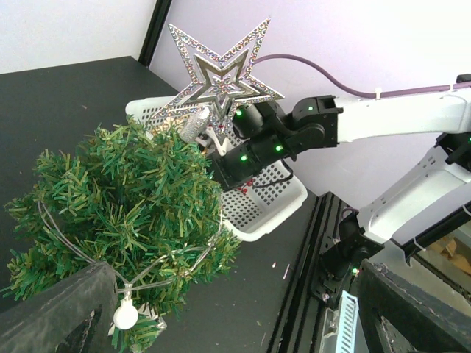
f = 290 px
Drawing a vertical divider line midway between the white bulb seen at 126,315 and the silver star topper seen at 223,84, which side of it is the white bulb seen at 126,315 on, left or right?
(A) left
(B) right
(A)
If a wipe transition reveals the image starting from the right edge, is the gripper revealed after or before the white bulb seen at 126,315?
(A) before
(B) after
(A)
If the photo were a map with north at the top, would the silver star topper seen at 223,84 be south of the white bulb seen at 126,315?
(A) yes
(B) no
(B)
